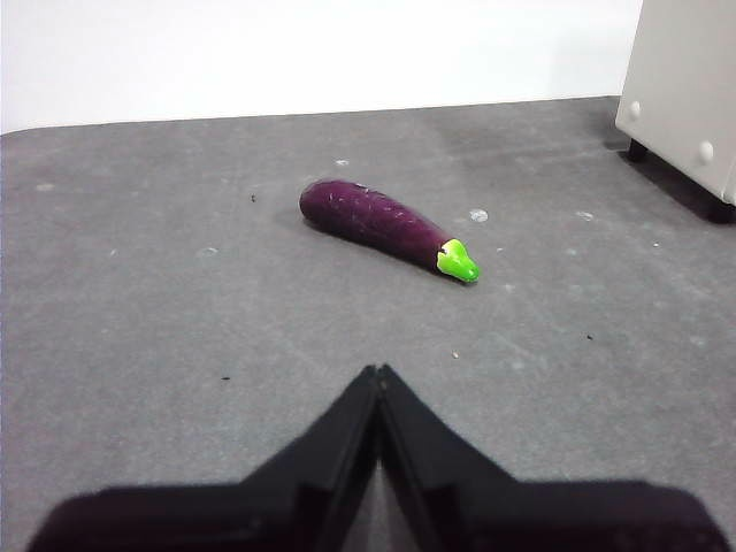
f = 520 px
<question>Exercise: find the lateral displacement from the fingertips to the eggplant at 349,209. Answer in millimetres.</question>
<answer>left 23mm</answer>
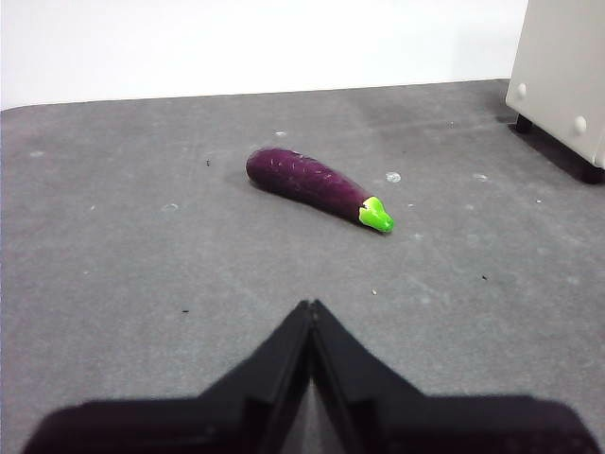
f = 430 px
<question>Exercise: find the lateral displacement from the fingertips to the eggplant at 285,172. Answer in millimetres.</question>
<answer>left 24mm</answer>
